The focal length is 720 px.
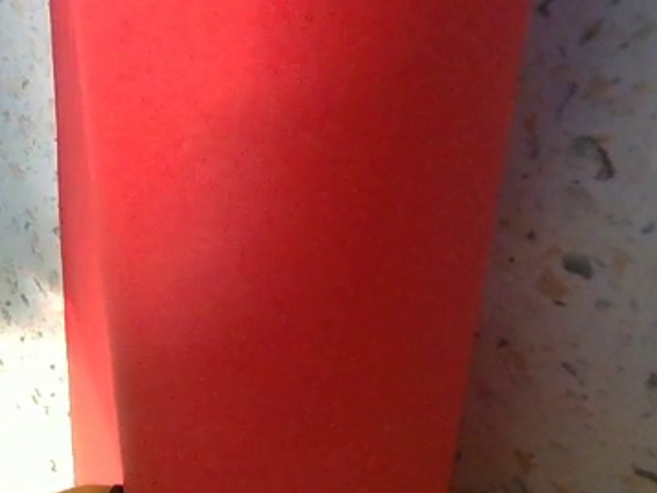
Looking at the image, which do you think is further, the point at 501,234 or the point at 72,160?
the point at 72,160

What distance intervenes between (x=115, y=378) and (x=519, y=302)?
0.137 ft

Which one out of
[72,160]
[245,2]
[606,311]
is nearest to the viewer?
[245,2]

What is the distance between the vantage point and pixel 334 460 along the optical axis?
2.54 inches

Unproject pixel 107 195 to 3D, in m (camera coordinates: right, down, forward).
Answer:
(-0.019, -0.004, 0.060)

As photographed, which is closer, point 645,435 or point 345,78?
point 345,78

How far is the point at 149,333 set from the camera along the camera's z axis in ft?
0.206

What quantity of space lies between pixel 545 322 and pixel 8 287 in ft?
0.355

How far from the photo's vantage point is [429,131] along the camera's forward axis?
0.054m

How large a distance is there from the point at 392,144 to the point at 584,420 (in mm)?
40

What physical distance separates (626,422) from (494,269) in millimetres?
19

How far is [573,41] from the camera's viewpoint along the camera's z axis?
0.218 ft

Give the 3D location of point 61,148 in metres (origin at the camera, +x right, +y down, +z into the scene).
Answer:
(-0.044, -0.016, 0.115)

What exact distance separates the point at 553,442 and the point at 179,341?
0.138ft

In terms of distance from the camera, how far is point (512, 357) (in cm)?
7.9

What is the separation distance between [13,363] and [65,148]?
2.33 inches

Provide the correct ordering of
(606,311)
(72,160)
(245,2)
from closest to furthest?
(245,2)
(606,311)
(72,160)

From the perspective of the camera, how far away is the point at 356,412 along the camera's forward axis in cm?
6.3

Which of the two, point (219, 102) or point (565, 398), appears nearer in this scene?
point (219, 102)

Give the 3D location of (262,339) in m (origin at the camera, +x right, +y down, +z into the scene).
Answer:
(-0.006, 0.008, 0.060)

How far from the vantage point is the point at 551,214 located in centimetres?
7.2

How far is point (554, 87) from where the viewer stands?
6.8cm

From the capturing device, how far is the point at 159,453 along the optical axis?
6.8cm
